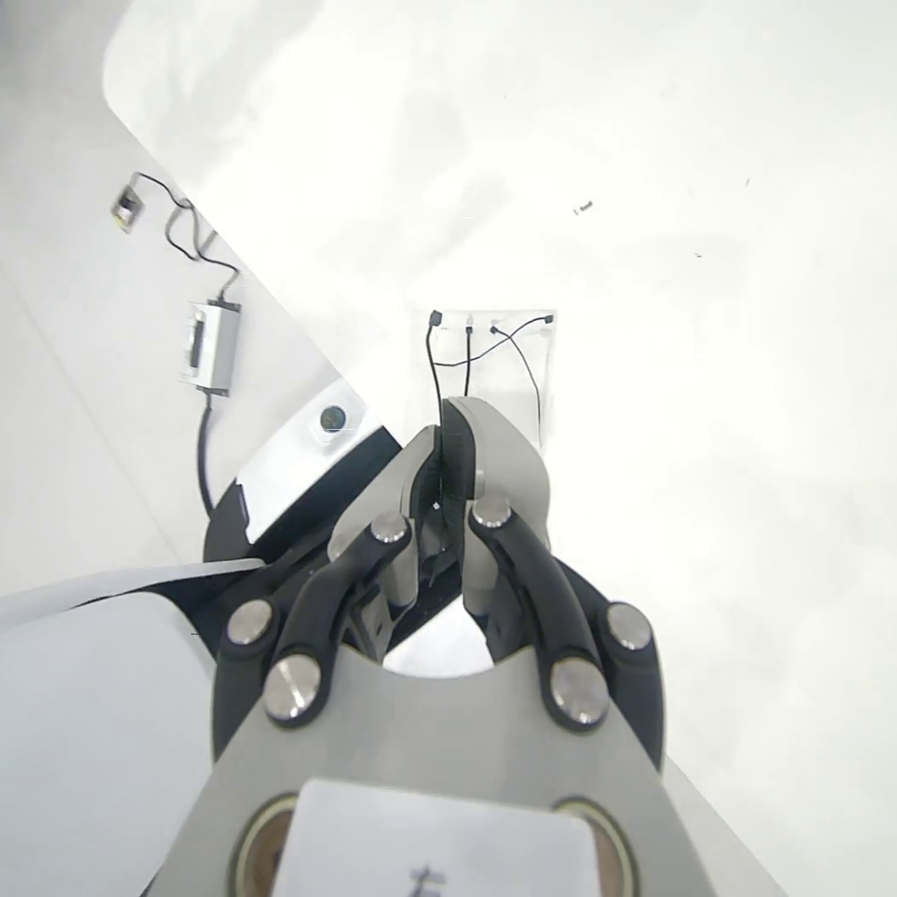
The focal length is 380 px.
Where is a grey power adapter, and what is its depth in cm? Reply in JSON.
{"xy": [209, 349], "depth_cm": 112.7}
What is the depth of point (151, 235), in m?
1.28
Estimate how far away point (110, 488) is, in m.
1.35
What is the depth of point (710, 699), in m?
0.24
